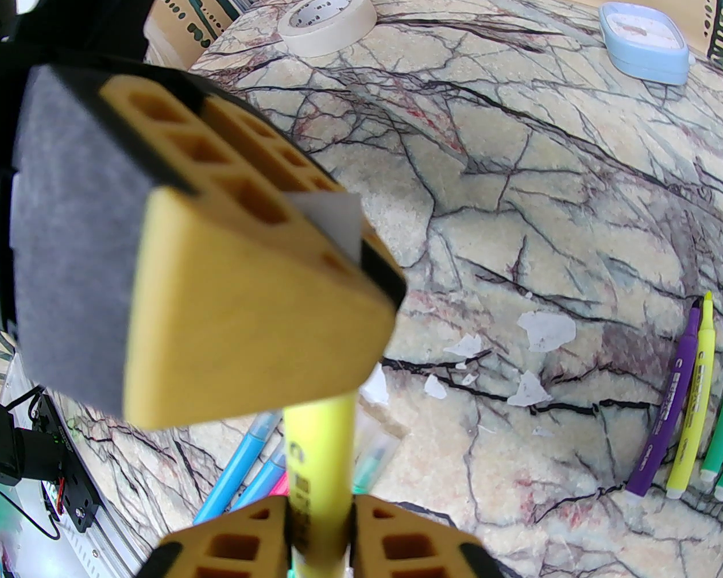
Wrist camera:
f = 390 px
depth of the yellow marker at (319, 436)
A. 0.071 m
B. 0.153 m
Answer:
A
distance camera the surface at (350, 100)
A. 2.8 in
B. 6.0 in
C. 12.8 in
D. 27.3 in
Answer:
C
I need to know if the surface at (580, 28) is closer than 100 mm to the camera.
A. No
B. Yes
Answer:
A
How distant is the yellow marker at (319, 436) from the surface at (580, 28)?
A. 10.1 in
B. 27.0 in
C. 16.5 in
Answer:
C
